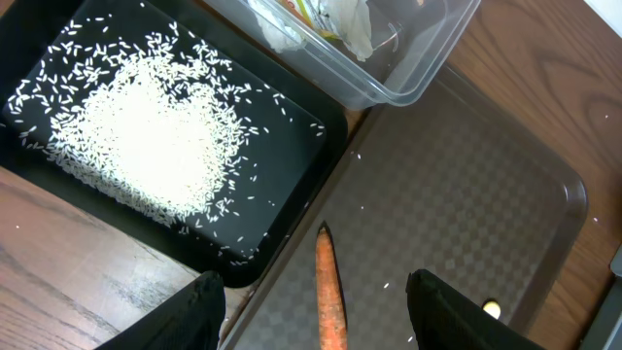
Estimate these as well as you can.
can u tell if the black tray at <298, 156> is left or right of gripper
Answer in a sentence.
I'm going with left.
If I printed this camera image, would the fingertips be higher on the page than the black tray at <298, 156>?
No.
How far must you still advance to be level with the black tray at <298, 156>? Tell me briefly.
The black tray at <298, 156>: 226 mm.
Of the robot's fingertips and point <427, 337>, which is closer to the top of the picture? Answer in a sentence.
The robot's fingertips are closer to the top edge than point <427, 337>.
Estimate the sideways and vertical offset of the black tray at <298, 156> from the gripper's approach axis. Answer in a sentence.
It's 14 mm left and 51 mm down.
